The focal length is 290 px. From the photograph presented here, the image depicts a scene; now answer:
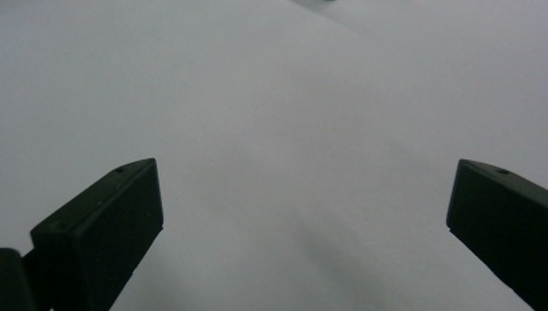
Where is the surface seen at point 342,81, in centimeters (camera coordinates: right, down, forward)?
(5.0, -5.4, 21.3)

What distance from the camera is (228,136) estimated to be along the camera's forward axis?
197 millimetres

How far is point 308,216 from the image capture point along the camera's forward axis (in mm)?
168

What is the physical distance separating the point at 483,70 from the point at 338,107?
0.11 meters

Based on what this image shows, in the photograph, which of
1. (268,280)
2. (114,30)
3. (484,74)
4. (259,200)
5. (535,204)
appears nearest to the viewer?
(535,204)

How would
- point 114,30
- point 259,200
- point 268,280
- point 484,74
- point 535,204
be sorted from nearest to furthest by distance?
point 535,204 < point 268,280 < point 259,200 < point 484,74 < point 114,30

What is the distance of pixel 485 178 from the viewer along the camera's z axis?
0.258ft

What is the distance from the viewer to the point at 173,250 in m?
0.17

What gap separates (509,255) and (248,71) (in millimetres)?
192

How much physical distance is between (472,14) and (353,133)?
0.520 ft

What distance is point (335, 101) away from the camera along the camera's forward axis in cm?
20.5

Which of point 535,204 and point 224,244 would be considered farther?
point 224,244

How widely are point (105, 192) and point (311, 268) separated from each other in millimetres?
117

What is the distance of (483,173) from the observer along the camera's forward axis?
8.0 centimetres

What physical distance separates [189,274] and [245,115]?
0.348ft

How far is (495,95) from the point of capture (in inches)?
7.80

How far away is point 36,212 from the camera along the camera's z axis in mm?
180

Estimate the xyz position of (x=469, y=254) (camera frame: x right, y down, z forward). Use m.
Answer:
(0.104, 0.053, 0.154)

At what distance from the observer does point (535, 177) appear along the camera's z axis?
0.17 metres

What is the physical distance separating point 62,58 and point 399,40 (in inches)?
10.92

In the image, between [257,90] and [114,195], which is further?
[257,90]

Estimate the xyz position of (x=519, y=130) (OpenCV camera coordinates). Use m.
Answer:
(0.157, -0.016, 0.185)
